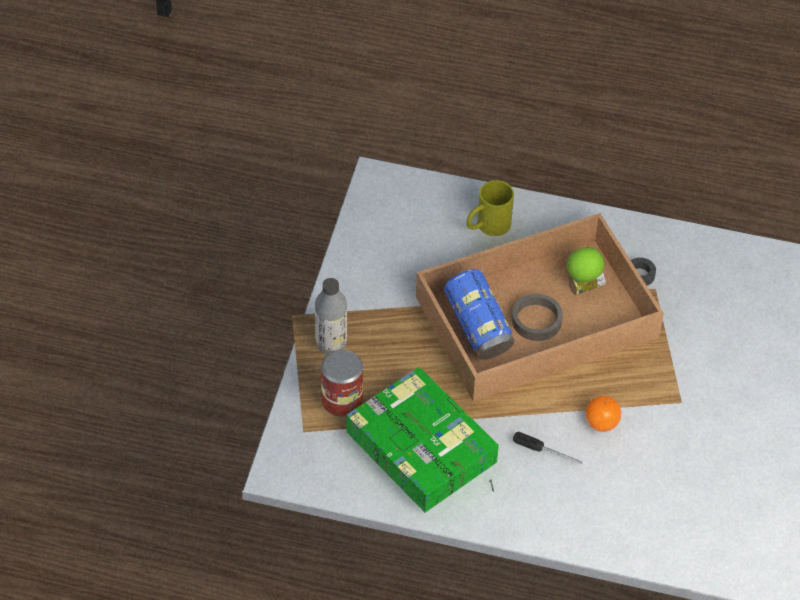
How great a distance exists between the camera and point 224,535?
455.0 centimetres

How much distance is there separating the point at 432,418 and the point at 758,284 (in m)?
0.72

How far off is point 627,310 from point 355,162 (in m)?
1.42

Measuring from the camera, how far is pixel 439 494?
3.66m

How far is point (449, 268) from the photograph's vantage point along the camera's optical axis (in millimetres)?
3929

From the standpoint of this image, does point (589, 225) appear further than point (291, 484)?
Yes

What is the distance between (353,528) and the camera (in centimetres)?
456.7

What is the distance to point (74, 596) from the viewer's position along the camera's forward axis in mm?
4450

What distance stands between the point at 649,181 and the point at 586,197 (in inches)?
6.59

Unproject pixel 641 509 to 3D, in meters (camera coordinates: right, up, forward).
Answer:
(0.422, -0.366, 3.689)

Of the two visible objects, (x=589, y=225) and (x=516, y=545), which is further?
(x=589, y=225)

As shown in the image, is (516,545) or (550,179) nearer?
(516,545)

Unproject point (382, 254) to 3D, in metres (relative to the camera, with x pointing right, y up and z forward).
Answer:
(-0.033, 0.087, 4.031)

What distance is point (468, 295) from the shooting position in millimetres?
3825

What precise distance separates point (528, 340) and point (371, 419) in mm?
367

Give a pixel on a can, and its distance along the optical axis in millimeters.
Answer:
(341, 382), 3711 millimeters

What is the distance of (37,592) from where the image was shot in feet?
14.62

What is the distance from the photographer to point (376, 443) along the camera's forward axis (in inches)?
145.39
